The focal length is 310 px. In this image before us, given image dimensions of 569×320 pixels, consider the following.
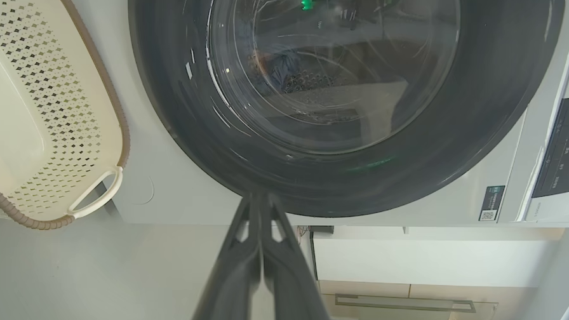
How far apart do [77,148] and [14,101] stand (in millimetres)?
107

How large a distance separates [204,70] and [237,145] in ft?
0.39

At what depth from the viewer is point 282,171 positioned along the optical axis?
0.48 m

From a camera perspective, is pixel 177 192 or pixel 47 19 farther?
pixel 177 192

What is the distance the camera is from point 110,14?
1.231 feet

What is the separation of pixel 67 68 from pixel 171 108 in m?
0.16

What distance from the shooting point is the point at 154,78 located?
1.253 feet

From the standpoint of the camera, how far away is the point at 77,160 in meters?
0.44

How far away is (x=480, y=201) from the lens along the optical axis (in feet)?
1.61

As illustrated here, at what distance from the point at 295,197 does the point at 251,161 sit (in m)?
0.09

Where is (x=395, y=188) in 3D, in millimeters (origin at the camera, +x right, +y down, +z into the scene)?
(151, 39, 441)

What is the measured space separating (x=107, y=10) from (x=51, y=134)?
0.693 feet

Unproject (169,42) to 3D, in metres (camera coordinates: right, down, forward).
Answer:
(-0.144, -0.148, 0.377)

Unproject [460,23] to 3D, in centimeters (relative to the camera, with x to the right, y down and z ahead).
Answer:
(20.0, -15.5, 36.8)

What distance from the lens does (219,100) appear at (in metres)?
0.44

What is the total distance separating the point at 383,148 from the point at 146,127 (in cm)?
34.7

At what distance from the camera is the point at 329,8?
1.323 feet

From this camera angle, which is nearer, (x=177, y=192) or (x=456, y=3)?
(x=456, y=3)

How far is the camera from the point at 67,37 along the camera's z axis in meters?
0.38

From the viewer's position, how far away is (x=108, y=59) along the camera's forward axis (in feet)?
1.32
